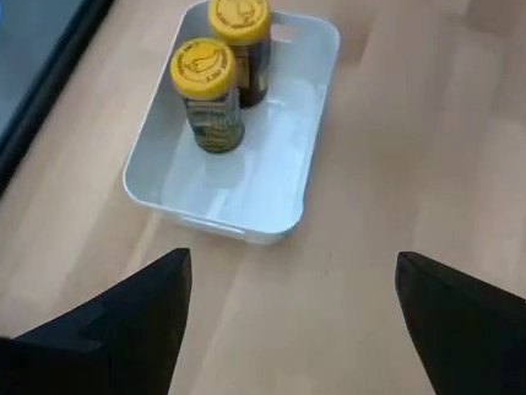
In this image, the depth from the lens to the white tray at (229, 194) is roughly 15 in.
